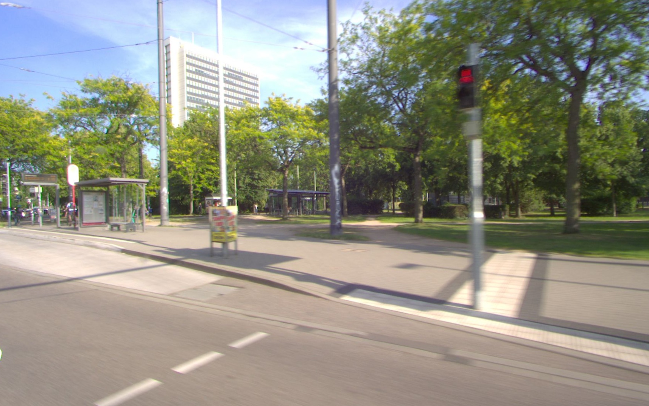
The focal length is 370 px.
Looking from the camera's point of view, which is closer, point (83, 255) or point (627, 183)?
point (83, 255)

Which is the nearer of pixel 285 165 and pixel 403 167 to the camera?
pixel 285 165

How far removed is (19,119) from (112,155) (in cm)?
1967

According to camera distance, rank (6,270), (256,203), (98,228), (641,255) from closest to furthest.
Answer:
(641,255)
(6,270)
(98,228)
(256,203)

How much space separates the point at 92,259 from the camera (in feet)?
34.3

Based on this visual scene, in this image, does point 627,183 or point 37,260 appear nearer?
point 37,260

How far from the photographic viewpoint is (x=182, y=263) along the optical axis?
9018 millimetres

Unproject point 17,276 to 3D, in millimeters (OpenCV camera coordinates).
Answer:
(-6901, 1590, 8440)

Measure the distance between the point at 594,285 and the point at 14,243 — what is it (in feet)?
64.4

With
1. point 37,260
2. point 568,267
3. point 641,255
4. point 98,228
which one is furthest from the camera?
point 98,228

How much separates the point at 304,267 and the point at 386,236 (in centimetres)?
805

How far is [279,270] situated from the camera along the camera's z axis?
7655mm

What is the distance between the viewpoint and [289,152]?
29.9 meters

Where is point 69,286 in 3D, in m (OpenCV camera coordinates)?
(-4.95, 1.56, 7.29)

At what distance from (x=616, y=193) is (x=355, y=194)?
32235mm

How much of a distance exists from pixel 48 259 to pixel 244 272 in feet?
23.4

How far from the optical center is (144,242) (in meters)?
13.3

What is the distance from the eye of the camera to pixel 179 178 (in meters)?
61.6

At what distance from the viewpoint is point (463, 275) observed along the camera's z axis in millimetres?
7164

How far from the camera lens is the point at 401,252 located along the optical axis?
10.3m

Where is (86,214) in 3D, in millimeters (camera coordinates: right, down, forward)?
(-12598, 611, 19819)

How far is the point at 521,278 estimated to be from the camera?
264 inches

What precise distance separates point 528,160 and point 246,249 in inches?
1212
